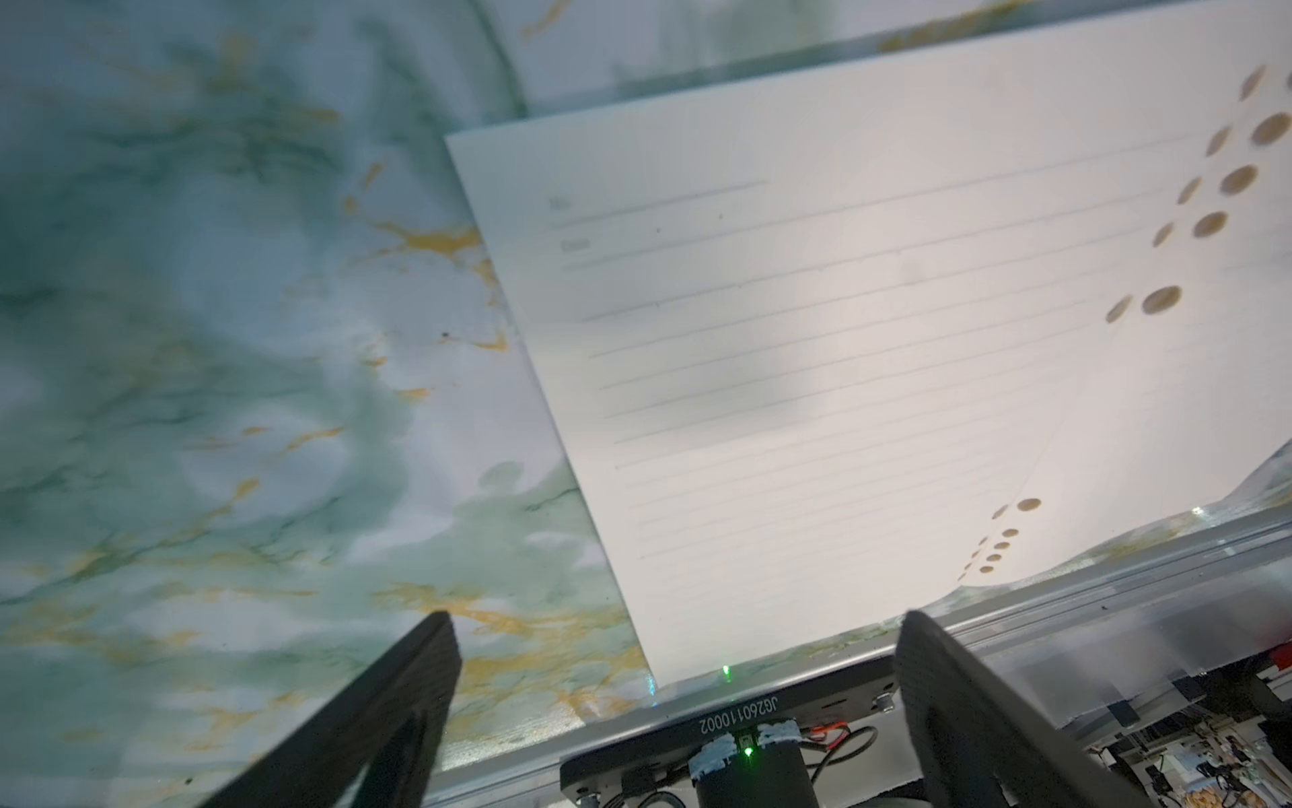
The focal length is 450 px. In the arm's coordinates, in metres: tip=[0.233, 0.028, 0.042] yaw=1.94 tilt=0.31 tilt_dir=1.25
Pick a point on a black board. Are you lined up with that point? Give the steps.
Black board: at (741, 723)
Spot straight below the gripper: (633, 499)
Gap right in the image ≈ 0.050 m
Gap up in the image ≈ -0.194 m
Image right, in the arm's axes = (cos(yaw), sin(yaw)) = (cos(1.94), sin(1.94)) = (-0.361, 0.933)
Image up, in the arm's axes = (-sin(yaw), cos(yaw)) = (-0.933, -0.361)
Move = gap right × image right + gap up × image up = 0.050 × (-0.361, 0.933) + (-0.194) × (-0.933, -0.361) = (0.163, 0.117) m
Target = tip + move = (0.233, 0.028) + (0.163, 0.117) = (0.396, 0.145) m
Distance to move = √(0.163² + 0.117²) = 0.201 m
Lined up (within 0.02 m)? 0.201 ≥ 0.02, so no
